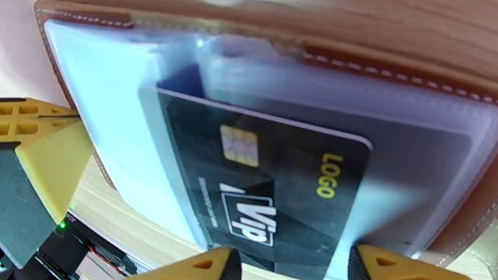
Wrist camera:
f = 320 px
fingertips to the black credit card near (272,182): 7 mm left, then 31 mm up, then 3 mm forward
